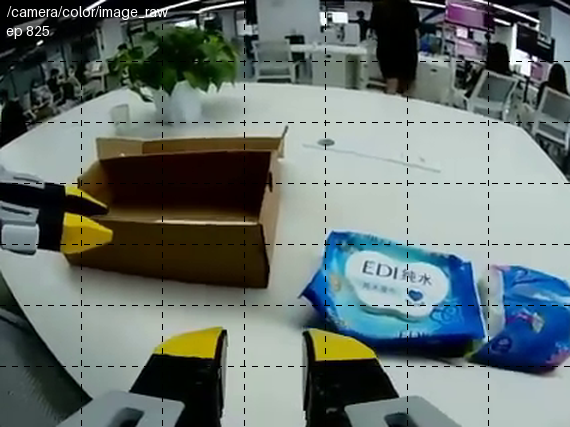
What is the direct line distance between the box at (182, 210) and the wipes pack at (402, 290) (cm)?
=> 32.4 cm
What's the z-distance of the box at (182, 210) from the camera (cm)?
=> 41.1 cm
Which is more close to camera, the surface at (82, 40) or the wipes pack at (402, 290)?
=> the wipes pack at (402, 290)
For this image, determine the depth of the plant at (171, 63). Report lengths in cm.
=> 61.2 cm
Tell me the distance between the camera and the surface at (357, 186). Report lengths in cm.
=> 45.8 cm
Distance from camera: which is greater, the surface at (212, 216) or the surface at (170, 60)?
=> the surface at (170, 60)
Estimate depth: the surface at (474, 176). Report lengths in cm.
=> 47.9 cm
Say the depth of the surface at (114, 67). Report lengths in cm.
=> 59.3 cm
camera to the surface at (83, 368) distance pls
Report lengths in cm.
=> 19.9 cm
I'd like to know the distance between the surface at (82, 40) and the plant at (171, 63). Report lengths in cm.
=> 612.8 cm
